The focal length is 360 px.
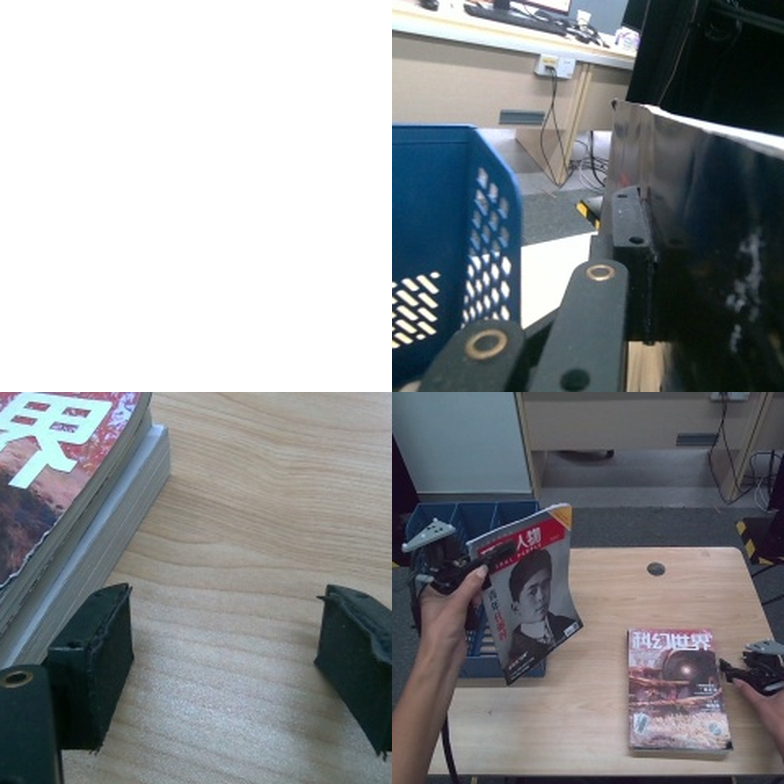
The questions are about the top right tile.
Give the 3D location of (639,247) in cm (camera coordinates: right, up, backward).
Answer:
(1.2, -1.2, -8.4)

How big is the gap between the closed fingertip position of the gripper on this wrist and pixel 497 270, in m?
0.17

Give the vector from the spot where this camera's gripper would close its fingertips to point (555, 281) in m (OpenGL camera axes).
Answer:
(-0.064, -0.120, -0.418)

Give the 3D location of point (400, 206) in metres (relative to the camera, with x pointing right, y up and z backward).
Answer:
(-0.133, -0.008, -0.262)

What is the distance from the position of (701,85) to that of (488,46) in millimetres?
907

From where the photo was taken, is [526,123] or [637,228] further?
[526,123]

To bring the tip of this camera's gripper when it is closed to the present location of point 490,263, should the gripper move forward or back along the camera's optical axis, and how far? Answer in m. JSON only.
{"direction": "forward", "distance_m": 0.148}

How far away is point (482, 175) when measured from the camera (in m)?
0.27

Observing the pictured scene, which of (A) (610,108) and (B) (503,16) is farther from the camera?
(A) (610,108)

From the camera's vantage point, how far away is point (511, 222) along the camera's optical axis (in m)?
0.22

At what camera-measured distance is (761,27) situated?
1.32 meters

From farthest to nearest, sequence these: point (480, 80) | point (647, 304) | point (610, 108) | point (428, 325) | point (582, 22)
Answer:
point (582, 22)
point (610, 108)
point (480, 80)
point (428, 325)
point (647, 304)

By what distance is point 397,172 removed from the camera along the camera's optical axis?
0.811ft

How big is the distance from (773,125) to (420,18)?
1318mm

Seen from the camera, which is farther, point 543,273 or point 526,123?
point 526,123

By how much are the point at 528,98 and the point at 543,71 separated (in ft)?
0.46

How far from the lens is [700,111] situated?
5.314 ft

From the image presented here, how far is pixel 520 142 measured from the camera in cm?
228.8

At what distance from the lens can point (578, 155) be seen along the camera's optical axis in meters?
2.25

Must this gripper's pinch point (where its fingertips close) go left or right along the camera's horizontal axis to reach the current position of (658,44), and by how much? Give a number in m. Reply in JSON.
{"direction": "right", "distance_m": 0.277}

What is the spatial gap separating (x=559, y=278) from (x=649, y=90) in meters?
1.23

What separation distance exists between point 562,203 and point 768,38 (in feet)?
3.85

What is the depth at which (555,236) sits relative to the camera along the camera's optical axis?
1.61 m

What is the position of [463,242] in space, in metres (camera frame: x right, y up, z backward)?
(-0.103, -0.039, -0.302)

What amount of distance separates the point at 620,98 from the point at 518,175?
2.248 ft

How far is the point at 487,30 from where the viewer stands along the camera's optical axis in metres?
1.35

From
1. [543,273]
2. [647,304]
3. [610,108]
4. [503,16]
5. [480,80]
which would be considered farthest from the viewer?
[610,108]
